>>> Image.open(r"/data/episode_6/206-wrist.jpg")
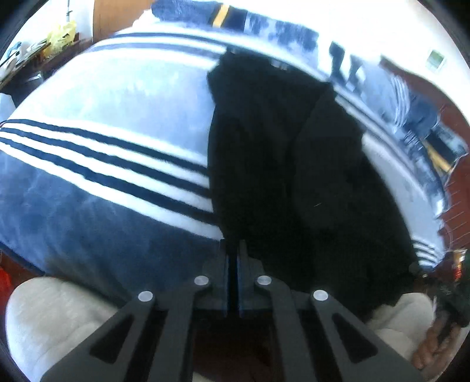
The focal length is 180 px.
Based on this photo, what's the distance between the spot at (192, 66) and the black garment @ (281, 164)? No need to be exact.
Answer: 29cm
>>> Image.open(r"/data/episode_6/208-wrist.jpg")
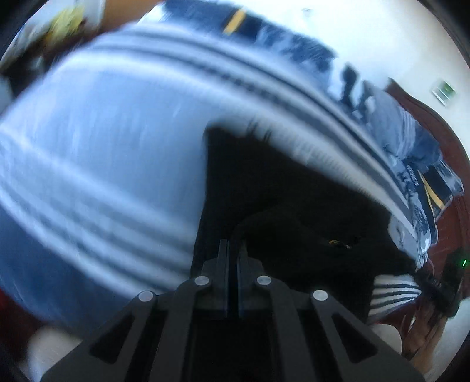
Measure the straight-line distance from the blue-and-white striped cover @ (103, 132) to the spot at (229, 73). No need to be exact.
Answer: 32cm
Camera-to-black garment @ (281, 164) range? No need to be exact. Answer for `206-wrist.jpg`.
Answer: 20cm
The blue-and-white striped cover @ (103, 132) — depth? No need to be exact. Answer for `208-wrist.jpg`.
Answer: 18cm
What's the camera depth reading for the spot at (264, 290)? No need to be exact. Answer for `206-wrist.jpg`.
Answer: 7cm
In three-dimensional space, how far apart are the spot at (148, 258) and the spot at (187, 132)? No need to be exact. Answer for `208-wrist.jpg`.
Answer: 17cm
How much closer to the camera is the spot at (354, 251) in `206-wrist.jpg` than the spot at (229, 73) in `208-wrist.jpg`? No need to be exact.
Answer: 17cm
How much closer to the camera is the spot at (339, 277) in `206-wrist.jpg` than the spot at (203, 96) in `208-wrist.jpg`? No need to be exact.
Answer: 12cm
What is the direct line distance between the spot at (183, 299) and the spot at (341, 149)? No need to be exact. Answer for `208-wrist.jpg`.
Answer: 50cm
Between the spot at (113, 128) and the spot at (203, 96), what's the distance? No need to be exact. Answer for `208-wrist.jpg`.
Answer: 16cm
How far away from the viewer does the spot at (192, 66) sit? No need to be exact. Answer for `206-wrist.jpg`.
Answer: 30cm
